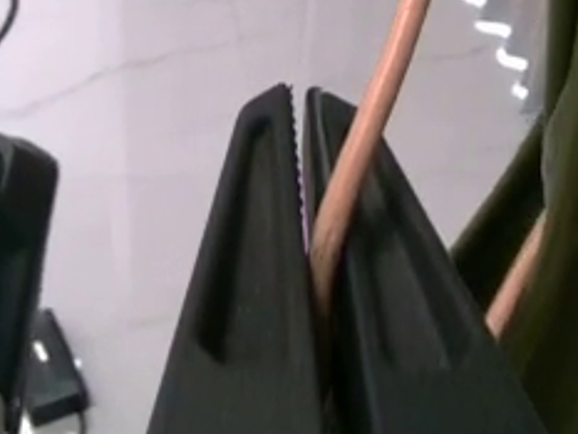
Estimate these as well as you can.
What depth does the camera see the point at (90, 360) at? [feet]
4.7 feet
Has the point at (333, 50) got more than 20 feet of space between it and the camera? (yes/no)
No
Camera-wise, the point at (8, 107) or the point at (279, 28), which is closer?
The point at (8, 107)
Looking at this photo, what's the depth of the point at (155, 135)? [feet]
6.4 feet
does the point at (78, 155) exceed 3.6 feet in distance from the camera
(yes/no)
Yes
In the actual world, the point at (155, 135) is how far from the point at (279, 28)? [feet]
2.2 feet
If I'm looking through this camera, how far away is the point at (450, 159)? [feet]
6.5 feet
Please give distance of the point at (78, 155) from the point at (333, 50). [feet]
2.8 feet
